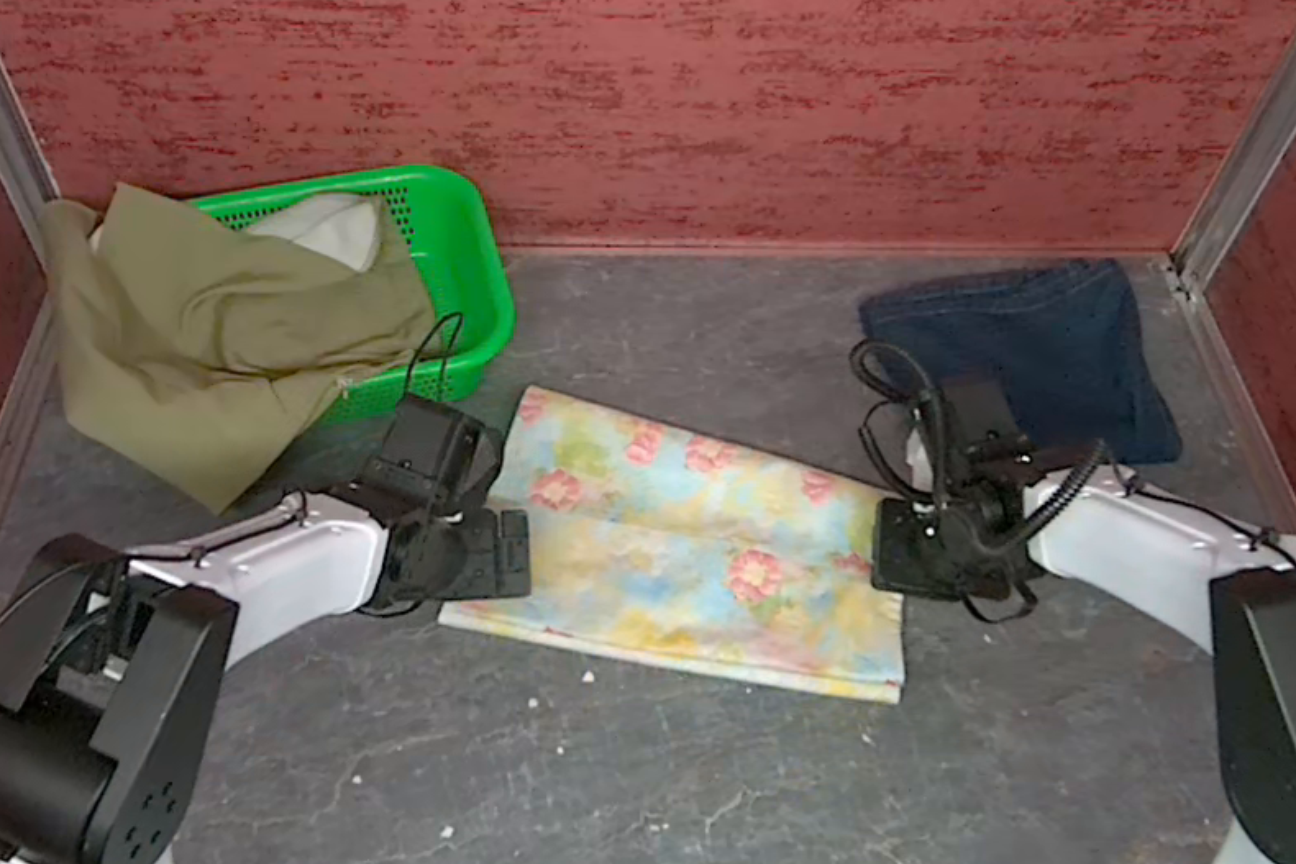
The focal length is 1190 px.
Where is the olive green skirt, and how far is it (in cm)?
(199, 346), 114.1 cm
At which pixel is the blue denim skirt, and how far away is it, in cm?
(1080, 359), 111.0 cm
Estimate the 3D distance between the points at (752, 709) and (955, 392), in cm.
30.6
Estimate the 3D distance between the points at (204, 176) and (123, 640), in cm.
75.5
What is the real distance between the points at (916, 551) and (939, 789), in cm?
18.1
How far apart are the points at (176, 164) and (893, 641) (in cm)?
81.8
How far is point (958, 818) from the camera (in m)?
0.88
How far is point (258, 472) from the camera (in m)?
0.97
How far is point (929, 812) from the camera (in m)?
0.88
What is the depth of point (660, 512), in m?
1.03
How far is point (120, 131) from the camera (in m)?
1.16
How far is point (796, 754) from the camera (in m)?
0.91
